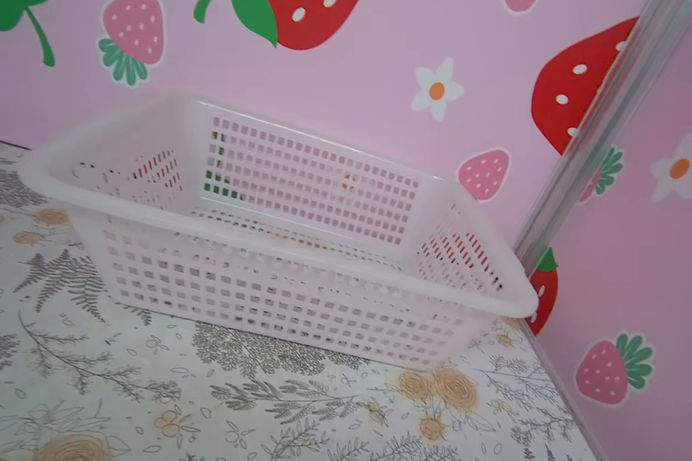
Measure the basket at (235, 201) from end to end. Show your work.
Real size ~ 32.5 cm
Opposite edges: (26, 156), (521, 317)
Size in the image = sqrt((521 - 26)**2 + (317 - 156)**2) = 521 px
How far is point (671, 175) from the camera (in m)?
0.376
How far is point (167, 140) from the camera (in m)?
0.382
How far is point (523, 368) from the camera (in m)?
0.389
